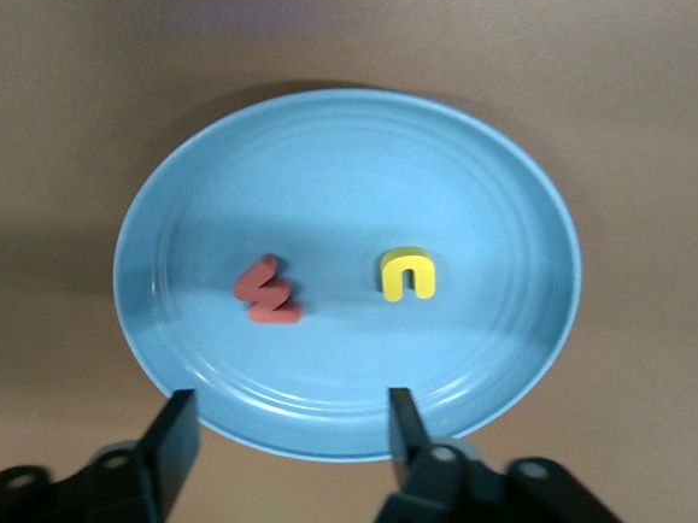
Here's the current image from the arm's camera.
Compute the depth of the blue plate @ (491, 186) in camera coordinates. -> 185 mm
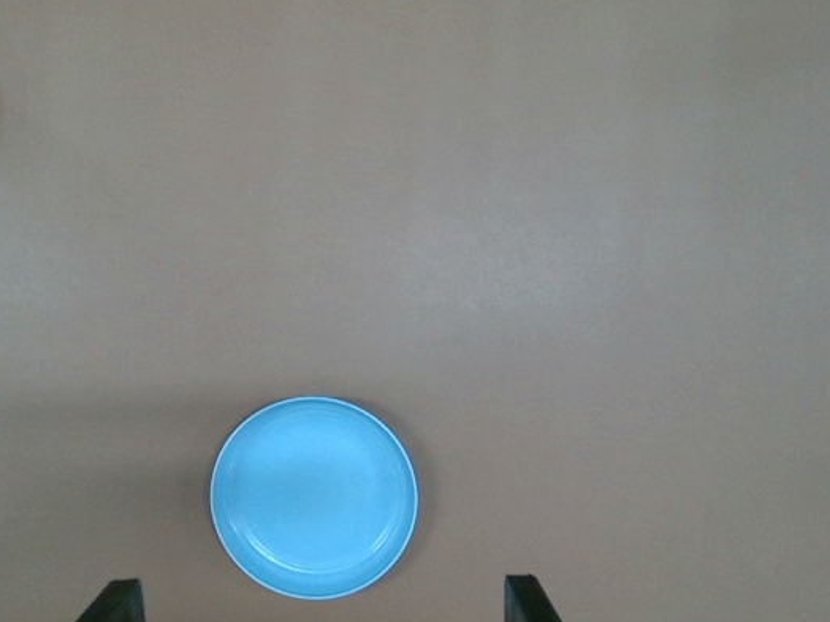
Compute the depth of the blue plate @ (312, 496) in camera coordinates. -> 600 mm
